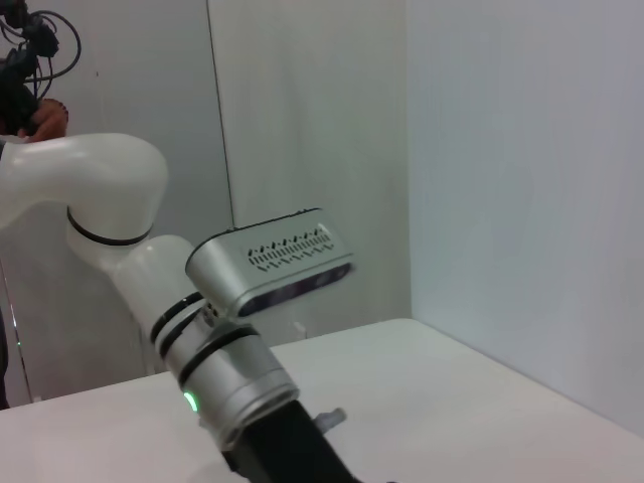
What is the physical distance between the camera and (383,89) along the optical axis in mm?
1083

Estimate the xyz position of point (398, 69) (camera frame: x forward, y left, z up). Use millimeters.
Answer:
(1037, -119, 294)

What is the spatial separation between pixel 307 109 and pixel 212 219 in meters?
0.548

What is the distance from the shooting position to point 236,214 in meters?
1.803

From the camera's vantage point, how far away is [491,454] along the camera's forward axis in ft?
1.769

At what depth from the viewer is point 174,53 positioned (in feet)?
5.252

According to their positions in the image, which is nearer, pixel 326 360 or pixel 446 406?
pixel 446 406

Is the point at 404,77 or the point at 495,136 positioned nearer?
the point at 495,136

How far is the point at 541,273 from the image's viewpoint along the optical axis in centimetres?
63.1

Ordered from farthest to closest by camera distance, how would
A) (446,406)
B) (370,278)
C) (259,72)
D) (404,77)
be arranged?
(259,72), (370,278), (404,77), (446,406)

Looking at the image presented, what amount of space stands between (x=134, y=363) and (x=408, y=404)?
4.107ft

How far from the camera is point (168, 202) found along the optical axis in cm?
168.0

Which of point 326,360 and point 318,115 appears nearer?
point 326,360

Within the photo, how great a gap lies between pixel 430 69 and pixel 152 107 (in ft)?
3.454

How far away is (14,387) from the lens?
1582mm

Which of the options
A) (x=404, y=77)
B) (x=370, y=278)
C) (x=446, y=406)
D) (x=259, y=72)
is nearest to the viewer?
(x=446, y=406)

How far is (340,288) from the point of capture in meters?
1.326

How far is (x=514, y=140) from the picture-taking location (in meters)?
0.639

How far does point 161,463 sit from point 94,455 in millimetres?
70

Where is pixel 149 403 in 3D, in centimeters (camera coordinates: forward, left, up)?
(65.9, 19.2, -17.2)

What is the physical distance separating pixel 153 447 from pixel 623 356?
438mm

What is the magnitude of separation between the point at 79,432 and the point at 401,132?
2.286 ft

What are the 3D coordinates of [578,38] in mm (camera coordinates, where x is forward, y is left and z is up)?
(552, -224, 184)
